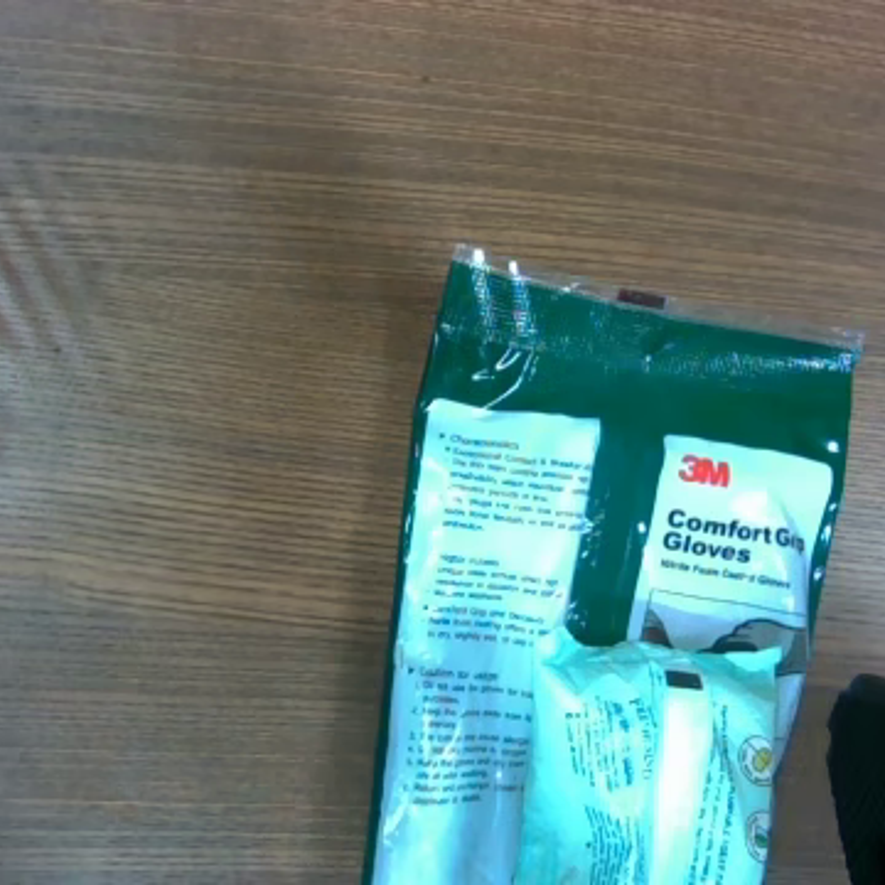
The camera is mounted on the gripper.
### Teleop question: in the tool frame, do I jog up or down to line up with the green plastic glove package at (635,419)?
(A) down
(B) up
A

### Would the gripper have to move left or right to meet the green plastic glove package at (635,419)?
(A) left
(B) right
B

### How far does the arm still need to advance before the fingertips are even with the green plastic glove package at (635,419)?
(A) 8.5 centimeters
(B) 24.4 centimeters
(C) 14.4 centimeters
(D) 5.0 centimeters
C

